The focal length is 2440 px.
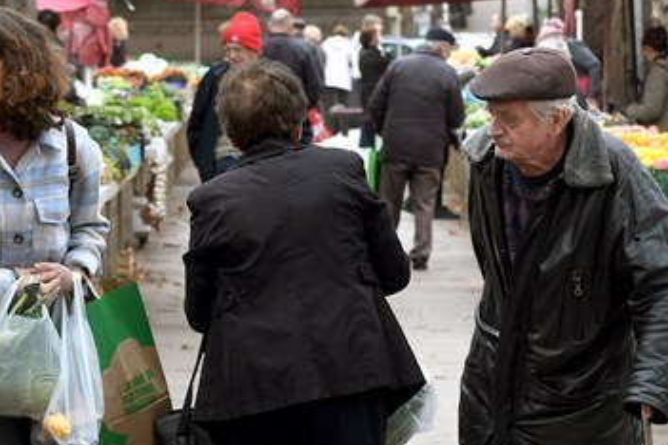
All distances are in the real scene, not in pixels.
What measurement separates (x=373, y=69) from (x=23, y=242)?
24.6 m

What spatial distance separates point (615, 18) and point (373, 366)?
2062cm

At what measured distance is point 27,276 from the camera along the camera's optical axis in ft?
21.7

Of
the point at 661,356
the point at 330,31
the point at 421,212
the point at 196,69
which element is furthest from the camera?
the point at 330,31

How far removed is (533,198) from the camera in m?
6.44

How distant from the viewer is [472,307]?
17046 mm

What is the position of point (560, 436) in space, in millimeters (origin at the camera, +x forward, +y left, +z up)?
(6370, -593, -560)

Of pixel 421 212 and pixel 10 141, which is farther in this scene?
pixel 421 212

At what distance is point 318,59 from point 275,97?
63.6 ft

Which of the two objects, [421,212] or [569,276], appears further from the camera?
[421,212]

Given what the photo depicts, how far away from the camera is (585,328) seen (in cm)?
637

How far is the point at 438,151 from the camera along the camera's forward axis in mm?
19676

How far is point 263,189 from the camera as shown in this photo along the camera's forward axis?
6.55 meters

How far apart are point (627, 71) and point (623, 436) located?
1951 centimetres

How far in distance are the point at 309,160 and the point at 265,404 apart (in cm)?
68

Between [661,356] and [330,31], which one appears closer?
[661,356]

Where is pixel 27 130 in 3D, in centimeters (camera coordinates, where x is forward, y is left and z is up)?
(671, 84, 25)

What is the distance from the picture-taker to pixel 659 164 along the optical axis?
565 inches

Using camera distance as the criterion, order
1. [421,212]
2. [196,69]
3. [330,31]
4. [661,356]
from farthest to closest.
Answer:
[330,31] > [196,69] > [421,212] > [661,356]

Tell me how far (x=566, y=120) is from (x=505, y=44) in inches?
953

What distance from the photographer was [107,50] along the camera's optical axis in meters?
35.0

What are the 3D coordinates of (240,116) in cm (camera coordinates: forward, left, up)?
(664, 25, 29)

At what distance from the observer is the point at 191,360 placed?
47.6 feet
